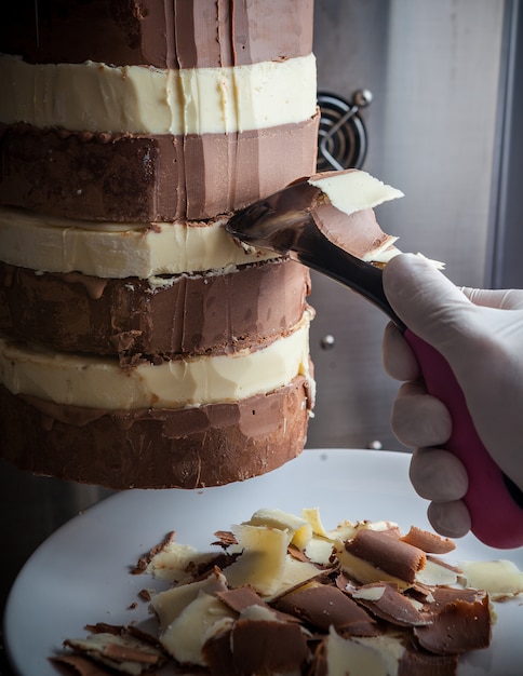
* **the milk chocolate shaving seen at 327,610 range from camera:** 80.1 cm.
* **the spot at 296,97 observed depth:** 79.3 cm.
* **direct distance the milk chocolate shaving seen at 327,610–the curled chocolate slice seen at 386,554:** 5.8 cm.
